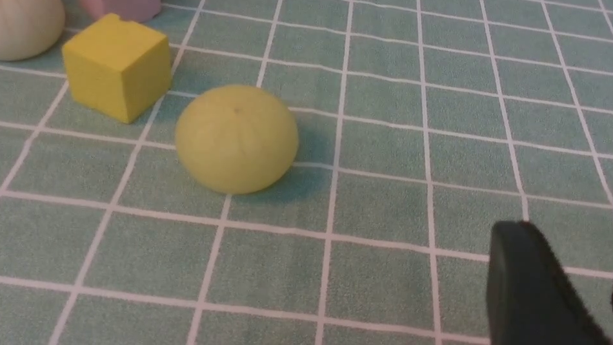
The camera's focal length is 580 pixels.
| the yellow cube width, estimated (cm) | 5.4 |
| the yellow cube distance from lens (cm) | 27.9 |
